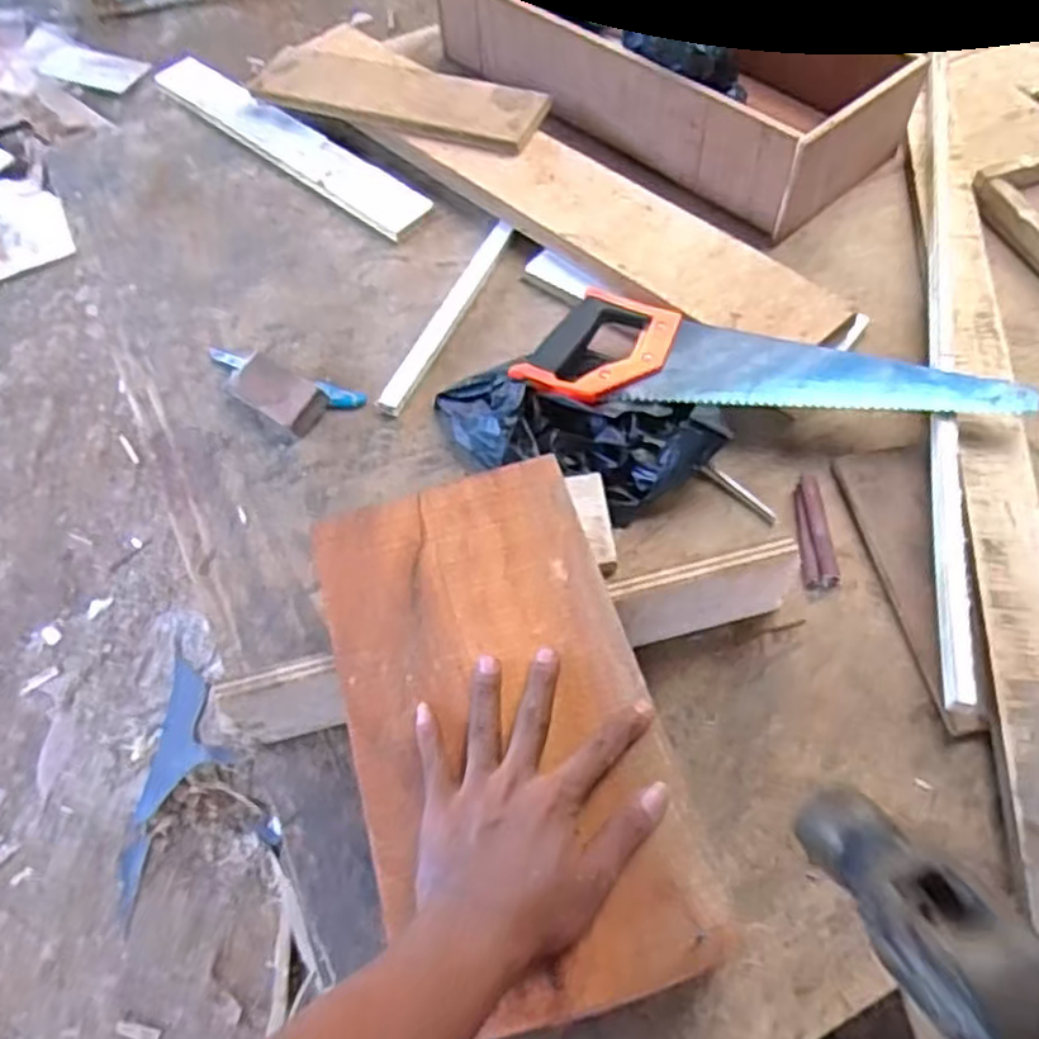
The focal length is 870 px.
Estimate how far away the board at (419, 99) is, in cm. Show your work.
Edges: (262, 68), (539, 126)
Real span ≈ 33.0 cm
Span in pixels = √((539 - 262)² + (126 - 68)²) = 283 px
Depth = focal length · real span / span in pixels = 870 · 33.0 / 283 = 101.4 cm
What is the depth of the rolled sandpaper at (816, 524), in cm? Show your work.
Edges: (801, 475), (824, 589)
Real span ≈ 9.9 cm
Span in pixels = √((824 - 801)² + (589 - 475)²) = 116 px
Depth = focal length · real span / span in pixels = 870 · 9.9 / 116 = 74.2 cm
